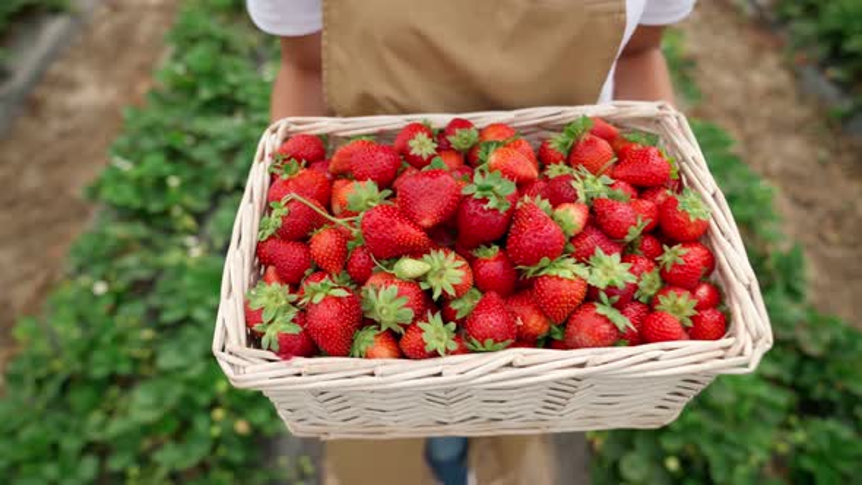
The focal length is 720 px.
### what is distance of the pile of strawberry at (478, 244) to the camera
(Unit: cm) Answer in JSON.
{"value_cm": 54.7}

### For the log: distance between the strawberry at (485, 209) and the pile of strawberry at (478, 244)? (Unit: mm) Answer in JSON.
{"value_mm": 33}

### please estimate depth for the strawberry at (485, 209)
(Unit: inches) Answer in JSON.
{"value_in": 20.7}

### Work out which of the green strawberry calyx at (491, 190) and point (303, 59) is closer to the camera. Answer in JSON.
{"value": "green strawberry calyx at (491, 190)"}

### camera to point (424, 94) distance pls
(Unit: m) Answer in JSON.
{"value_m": 0.666}

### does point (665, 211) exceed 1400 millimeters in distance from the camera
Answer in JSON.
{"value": false}

